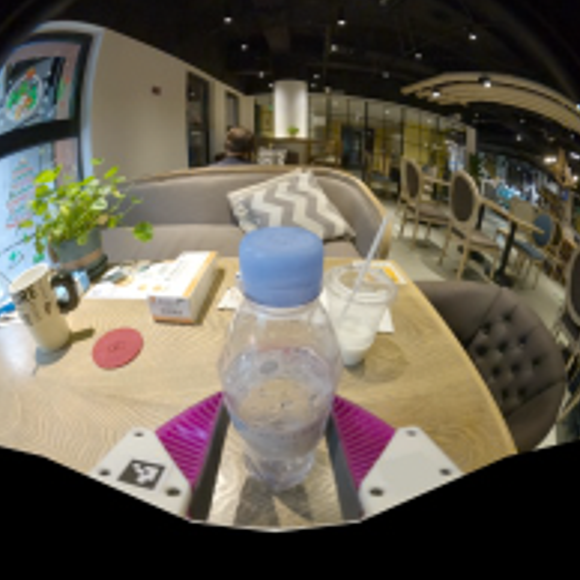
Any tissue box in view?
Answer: Yes
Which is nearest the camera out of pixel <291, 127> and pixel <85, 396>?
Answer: Pixel <85, 396>
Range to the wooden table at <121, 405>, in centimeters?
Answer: 24.2 centimetres
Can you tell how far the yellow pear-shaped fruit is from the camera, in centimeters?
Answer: No yellow pear-shaped fruit in view
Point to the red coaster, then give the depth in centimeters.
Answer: <118, 348>, 32.1 centimetres
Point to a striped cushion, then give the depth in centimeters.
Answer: <294, 201>, 118.2 centimetres
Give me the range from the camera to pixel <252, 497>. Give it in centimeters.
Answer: 17.5 centimetres
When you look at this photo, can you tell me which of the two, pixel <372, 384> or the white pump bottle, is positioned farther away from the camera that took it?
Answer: Can't see any white pump bottle
